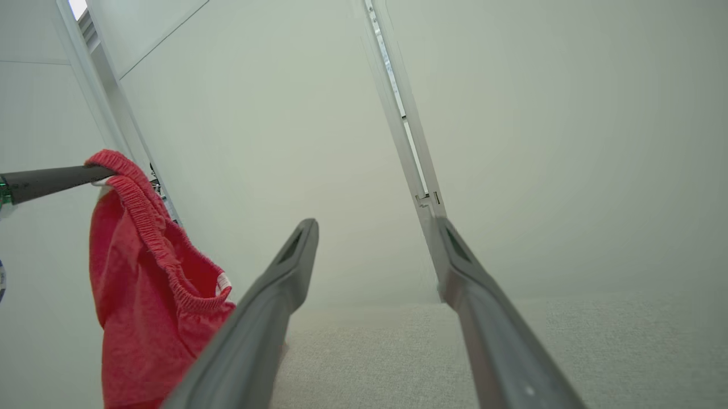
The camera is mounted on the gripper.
The garment at 142,296 is how far from the camera? Report lengths in millimeters.

around 263 mm

How far does point 631,16 lie from the point of view of this shot? Report lengths in millimeters.

around 508 mm

depth of point 67,227
Report lengths in millimeters.

around 739 mm

Identify whichever of point 177,209 and point 297,345 lies farther from the camera.

point 177,209

How far is point 631,16 from the garment at 142,296? Report lengths in millimeters.

around 887 mm

At what distance from the camera does point 350,221 appear? Report lengths in millimeters.

around 879 mm

what is distance of point 228,197 to the camera
Report lengths in millimeters.

around 1040 mm

